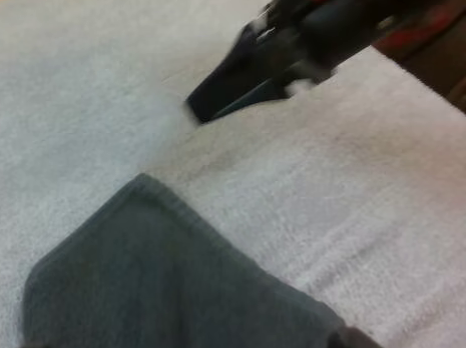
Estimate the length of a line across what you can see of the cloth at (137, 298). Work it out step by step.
Actual size: about 21.7 cm
Edge pixels: (24, 298), (310, 298)
Size in pixels = 310 - 24 = 286 px
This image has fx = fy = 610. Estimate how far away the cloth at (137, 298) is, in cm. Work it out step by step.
Depth = focal length * actual size / size in pixels = 610 * 21.7 / 286 = 46.3 cm
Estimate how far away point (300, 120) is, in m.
0.604
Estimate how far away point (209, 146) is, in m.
0.565
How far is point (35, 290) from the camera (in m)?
0.448
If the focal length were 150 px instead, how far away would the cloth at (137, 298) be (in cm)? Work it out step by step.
Depth = focal length * actual size / size in pixels = 150 * 21.7 / 286 = 11.4 cm
